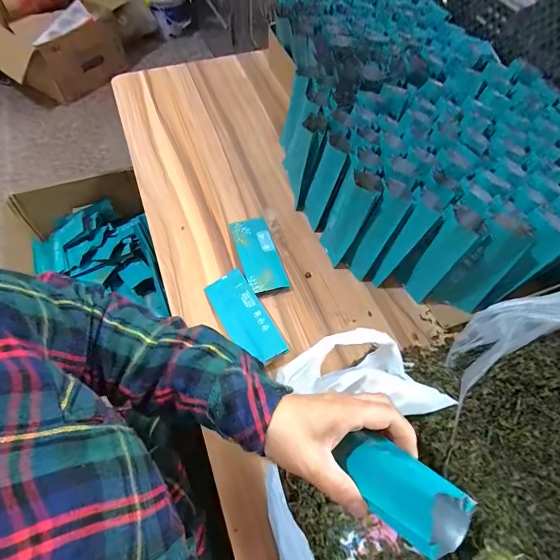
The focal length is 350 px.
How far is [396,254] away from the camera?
0.45 m

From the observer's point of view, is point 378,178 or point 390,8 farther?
point 390,8

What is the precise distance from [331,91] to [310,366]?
396 millimetres

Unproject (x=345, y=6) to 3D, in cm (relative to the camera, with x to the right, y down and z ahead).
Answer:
(11.5, -48.4, 63.8)

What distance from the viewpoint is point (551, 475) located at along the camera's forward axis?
1.059ft

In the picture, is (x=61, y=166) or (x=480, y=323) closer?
(x=480, y=323)

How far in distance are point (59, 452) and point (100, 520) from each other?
41mm

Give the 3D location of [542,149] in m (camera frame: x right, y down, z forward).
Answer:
(0.331, -0.164, 0.463)

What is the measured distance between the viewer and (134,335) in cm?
30.2

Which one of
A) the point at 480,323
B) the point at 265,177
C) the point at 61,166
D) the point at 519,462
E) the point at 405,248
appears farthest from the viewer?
the point at 61,166

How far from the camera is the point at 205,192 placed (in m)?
0.56

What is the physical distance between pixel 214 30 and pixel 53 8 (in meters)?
0.86

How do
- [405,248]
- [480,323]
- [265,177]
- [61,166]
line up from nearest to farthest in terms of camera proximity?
[480,323], [405,248], [265,177], [61,166]

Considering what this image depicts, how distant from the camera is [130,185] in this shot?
2.368 ft

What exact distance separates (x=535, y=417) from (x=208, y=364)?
0.31 meters

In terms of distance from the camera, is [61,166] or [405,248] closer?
[405,248]

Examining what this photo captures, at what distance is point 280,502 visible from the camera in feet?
0.99

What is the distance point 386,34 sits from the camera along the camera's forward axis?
59.3cm

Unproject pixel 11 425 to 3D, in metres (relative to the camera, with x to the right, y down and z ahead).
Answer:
(-0.133, 0.072, 0.166)

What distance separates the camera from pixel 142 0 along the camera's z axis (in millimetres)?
1995

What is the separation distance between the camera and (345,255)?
47.9 centimetres

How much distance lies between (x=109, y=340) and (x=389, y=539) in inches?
12.78

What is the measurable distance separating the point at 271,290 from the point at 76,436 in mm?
303
